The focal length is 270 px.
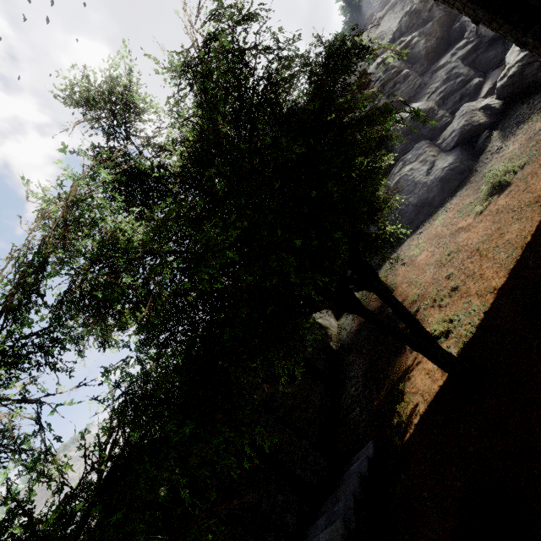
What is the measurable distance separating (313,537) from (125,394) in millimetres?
8126

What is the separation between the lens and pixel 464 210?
1345 cm

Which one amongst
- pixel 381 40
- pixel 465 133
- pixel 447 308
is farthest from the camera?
pixel 381 40

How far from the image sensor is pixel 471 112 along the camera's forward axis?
15.8m

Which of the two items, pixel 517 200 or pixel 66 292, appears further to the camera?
pixel 517 200

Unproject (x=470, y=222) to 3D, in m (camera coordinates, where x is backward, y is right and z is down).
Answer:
(-12.21, 9.02, -2.16)

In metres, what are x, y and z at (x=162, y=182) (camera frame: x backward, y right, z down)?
(-6.84, -2.72, -2.23)

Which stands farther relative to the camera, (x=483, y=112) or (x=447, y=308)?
(x=483, y=112)

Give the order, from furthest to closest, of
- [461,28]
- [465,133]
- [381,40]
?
[381,40] → [461,28] → [465,133]

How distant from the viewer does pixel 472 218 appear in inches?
485

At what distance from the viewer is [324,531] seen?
6.74 meters

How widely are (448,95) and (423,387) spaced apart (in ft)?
64.7

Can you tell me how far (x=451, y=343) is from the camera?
28.4ft

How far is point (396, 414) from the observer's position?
8898mm

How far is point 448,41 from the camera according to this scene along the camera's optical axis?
67.1 ft

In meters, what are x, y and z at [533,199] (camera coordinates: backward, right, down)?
(-9.34, 9.09, -2.47)

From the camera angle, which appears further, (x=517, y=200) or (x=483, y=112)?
(x=483, y=112)

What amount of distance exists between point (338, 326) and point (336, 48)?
16.6 metres

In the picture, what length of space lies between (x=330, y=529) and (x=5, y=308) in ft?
26.6

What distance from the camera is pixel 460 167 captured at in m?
15.7

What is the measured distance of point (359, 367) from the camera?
1310 centimetres

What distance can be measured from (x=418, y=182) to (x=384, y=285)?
7860 millimetres

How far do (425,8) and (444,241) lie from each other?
19.6 metres
